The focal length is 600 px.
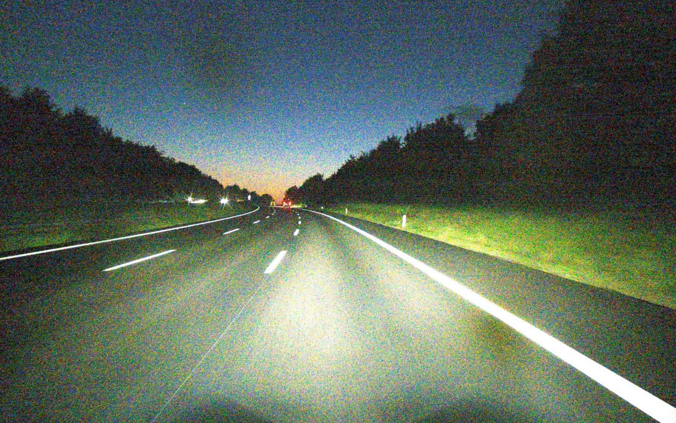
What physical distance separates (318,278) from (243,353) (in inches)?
258

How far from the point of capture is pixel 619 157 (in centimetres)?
2064

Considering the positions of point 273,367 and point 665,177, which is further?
point 665,177

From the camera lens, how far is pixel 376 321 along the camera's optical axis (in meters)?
8.03

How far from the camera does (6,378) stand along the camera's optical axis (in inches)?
210

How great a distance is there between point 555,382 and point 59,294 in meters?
8.46

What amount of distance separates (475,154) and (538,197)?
14.7 metres

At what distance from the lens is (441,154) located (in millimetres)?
54283

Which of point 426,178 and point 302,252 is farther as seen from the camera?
point 426,178

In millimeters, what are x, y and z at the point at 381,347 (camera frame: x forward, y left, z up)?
(6602, -476, -1424)

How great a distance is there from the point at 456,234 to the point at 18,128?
61345 millimetres

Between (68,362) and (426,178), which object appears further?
(426,178)

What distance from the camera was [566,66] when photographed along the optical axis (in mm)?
27946

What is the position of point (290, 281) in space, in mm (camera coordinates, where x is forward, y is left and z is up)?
(12320, 979, -1380)

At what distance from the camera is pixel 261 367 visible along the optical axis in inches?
224

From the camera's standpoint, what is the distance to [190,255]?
18429mm

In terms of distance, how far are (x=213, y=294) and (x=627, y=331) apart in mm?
6524

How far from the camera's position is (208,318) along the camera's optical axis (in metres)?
8.29

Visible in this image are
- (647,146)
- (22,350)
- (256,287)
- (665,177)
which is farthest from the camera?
(647,146)

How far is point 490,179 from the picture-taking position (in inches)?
1265

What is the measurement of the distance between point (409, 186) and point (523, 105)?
30.2 metres

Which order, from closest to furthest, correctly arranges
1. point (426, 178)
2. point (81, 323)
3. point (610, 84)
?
point (81, 323) → point (610, 84) → point (426, 178)

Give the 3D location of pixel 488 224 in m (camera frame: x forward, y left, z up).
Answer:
(29.24, -7.38, -0.59)
